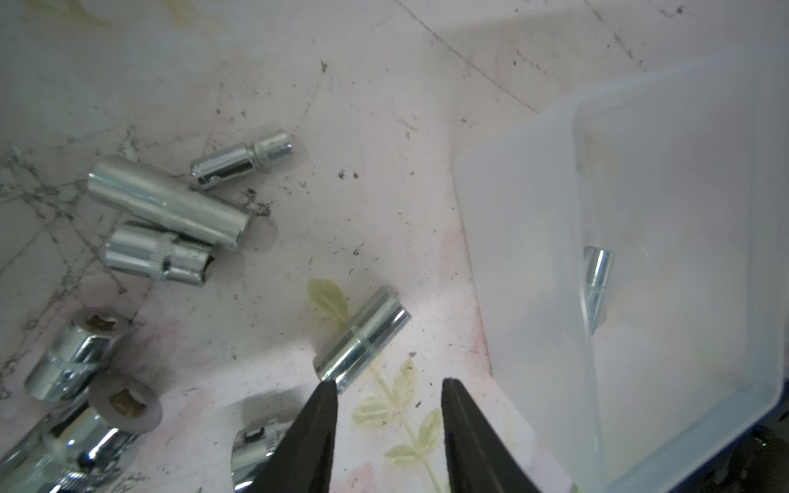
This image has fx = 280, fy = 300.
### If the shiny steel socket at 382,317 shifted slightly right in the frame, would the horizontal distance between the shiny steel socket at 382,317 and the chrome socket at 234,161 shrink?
no

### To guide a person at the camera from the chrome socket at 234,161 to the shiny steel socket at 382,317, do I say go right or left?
right

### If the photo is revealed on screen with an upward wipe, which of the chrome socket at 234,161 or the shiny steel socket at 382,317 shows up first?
the shiny steel socket

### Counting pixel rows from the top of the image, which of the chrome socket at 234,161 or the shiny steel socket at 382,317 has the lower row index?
the chrome socket

